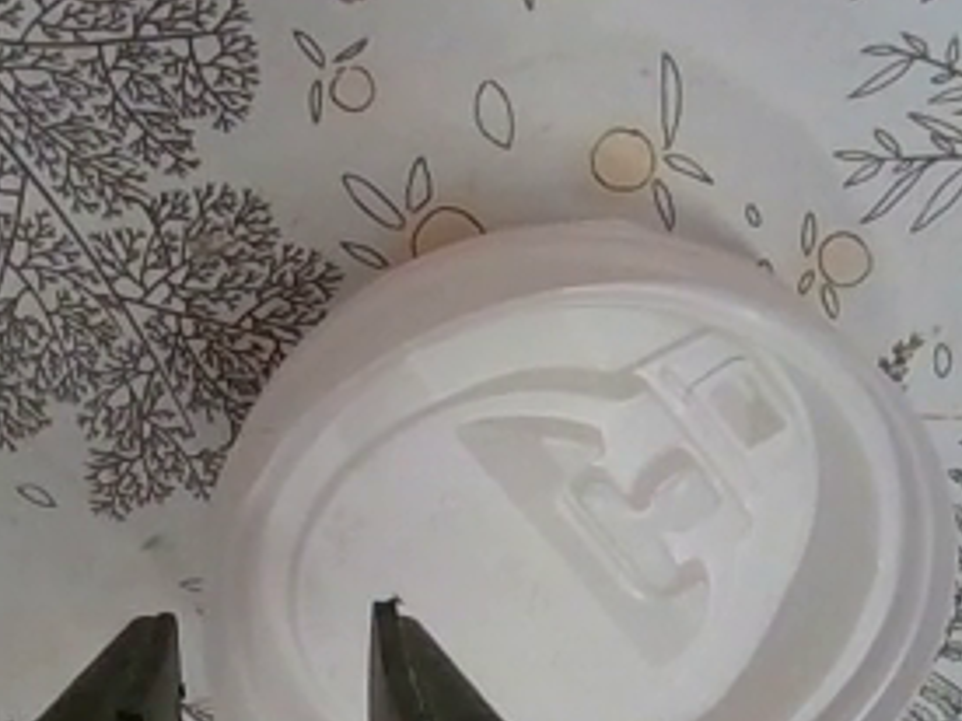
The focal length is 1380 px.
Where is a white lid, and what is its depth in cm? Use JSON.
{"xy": [582, 442], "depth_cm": 17.3}
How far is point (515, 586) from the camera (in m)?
0.185
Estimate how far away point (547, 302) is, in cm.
16.3
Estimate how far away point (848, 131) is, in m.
0.172
